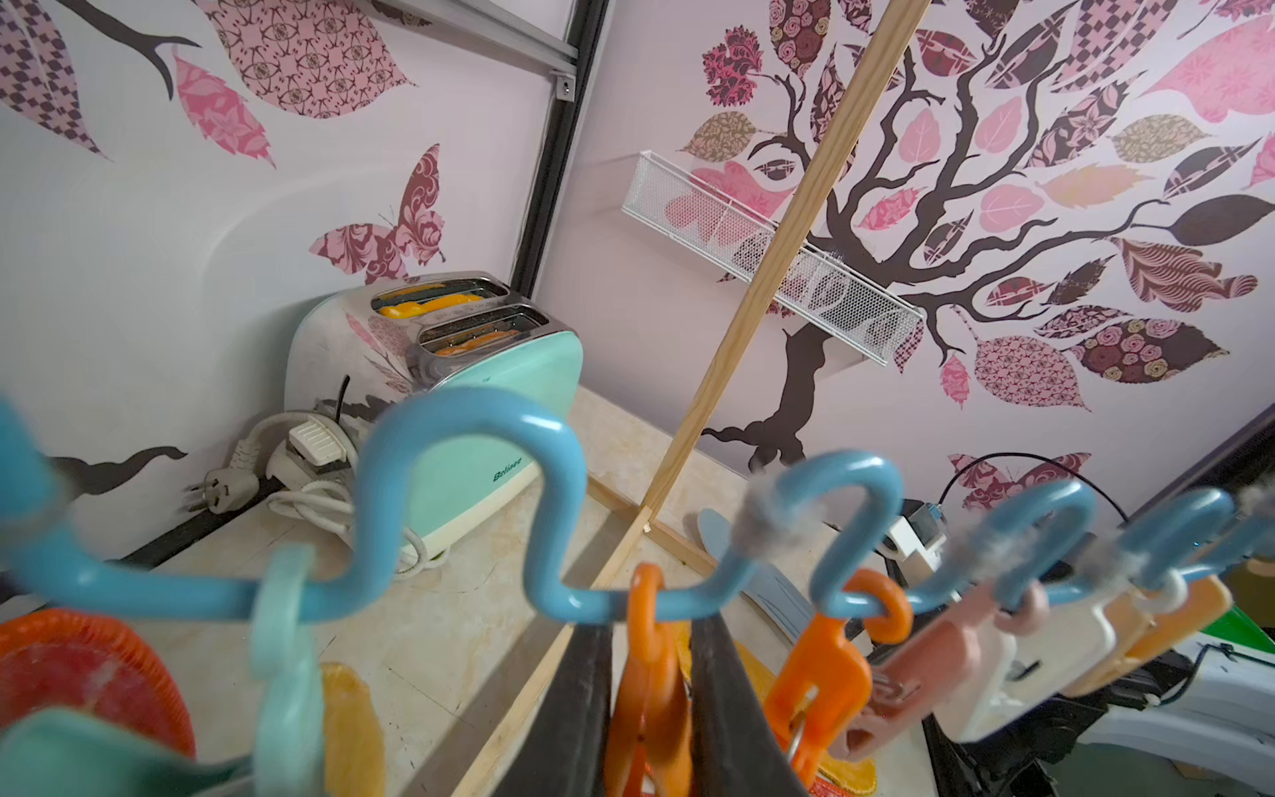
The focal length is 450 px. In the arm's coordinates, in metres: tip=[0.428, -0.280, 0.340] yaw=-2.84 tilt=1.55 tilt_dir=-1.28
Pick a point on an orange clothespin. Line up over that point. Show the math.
Orange clothespin: pixel (652, 695)
Going straight down, the gripper lands at: (643, 633)
Offset right in the picture ≈ -0.001 m
Offset up in the picture ≈ -0.017 m
Picture right, in the arm's axes = (cos(yaw), sin(yaw)) = (cos(-2.84), sin(-2.84)) = (-0.955, -0.297)
Picture up, in the arm's axes = (-sin(yaw), cos(yaw)) = (0.297, -0.955)
Move = offset right × picture right + offset up × picture up = -0.001 × (-0.955, -0.297) + (-0.017) × (0.297, -0.955) = (-0.004, 0.017) m
Goal = tip + move = (0.428, -0.280) + (-0.004, 0.017) = (0.424, -0.263) m
Distance to move = √((-0.004)² + 0.017²) = 0.017 m
Lined up before moving (within 0.02 m)? 0.017 < 0.02, so yes
